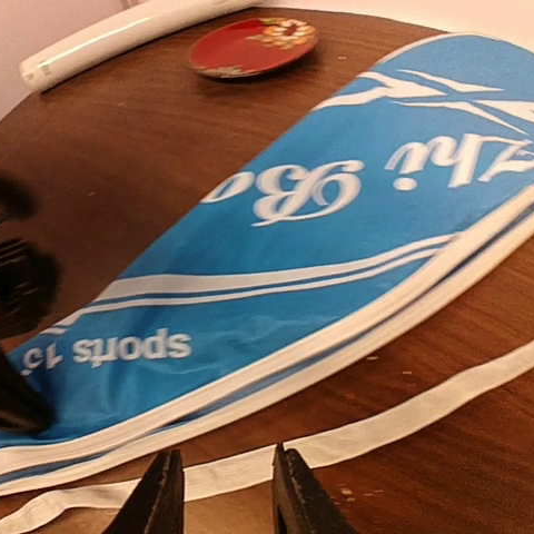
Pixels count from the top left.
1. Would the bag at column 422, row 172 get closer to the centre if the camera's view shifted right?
yes
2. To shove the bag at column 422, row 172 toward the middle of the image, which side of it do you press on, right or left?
right
